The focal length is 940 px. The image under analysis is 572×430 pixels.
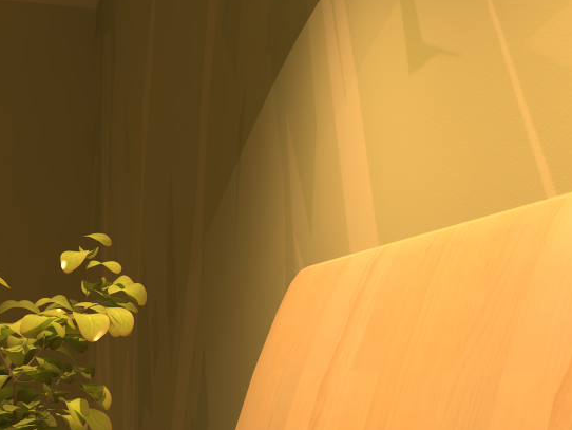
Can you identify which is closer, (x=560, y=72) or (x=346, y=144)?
(x=560, y=72)

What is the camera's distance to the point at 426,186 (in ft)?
3.88

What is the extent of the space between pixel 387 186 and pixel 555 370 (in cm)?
60

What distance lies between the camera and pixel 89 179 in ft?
13.7

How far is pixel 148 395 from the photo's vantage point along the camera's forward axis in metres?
2.77

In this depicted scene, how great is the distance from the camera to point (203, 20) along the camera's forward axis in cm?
232

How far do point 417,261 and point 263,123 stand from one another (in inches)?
33.0

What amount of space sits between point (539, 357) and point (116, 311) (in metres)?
0.71

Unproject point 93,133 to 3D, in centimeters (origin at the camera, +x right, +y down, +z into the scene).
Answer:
(-88, -37, 421)

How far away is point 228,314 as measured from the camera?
2.00 m

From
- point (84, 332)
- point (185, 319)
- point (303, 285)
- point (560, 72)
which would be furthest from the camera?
point (185, 319)

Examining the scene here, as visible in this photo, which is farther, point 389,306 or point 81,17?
point 81,17

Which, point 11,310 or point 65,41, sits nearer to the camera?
point 11,310

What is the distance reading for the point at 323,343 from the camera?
1.17 m

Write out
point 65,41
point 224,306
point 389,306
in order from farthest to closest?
point 65,41
point 224,306
point 389,306

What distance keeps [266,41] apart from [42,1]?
8.89 ft

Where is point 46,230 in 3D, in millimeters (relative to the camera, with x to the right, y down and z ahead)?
(-1061, 72, 4091)

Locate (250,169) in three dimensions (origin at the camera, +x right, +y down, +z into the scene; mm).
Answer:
(-72, -92, 1886)

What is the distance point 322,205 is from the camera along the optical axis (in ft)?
4.96

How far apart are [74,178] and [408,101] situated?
3.13 m

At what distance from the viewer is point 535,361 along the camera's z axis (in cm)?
74

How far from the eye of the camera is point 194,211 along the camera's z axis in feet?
7.60

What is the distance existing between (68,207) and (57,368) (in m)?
2.83
